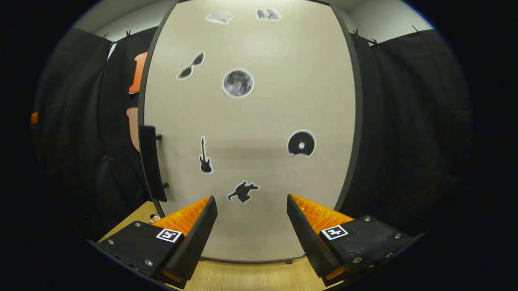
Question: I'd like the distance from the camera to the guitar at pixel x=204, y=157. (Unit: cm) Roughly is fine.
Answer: around 23 cm

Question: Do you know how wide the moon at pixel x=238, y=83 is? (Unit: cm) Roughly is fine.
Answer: around 5 cm

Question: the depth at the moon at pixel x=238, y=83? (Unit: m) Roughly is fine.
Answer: around 0.22 m

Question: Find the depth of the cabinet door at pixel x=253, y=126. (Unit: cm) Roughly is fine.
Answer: around 23 cm

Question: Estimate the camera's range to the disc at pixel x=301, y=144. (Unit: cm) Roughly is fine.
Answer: around 23 cm

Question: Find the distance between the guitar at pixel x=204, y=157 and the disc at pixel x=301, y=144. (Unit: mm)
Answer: around 159 mm

